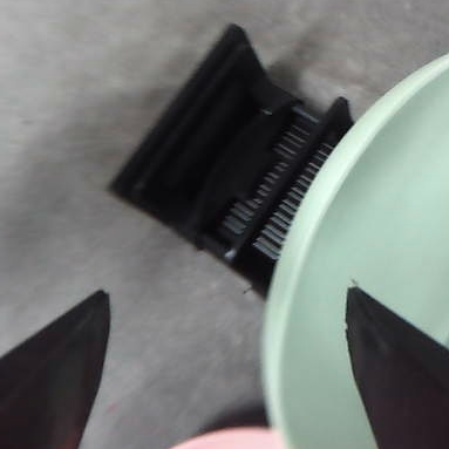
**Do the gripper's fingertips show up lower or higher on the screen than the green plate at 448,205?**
lower

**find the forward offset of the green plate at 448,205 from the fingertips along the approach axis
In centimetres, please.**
11.0 cm

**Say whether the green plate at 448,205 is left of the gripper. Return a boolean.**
false

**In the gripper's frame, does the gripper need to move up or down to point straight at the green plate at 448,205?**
down

